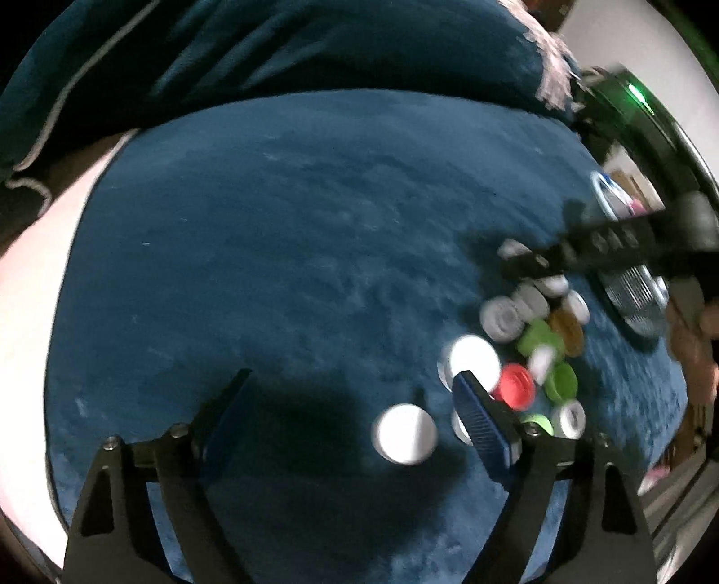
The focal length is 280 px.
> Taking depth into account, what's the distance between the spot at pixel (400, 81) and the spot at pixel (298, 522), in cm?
Somewhere around 53.6 cm.
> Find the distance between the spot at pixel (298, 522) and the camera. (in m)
About 0.107 m from the camera.
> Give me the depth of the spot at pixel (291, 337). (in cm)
Roughly 15.5 cm.
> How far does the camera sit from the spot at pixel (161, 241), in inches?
Maybe 6.6 in.
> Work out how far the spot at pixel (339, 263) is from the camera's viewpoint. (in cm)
18.4 cm from the camera.
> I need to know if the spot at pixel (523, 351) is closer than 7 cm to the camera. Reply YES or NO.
NO
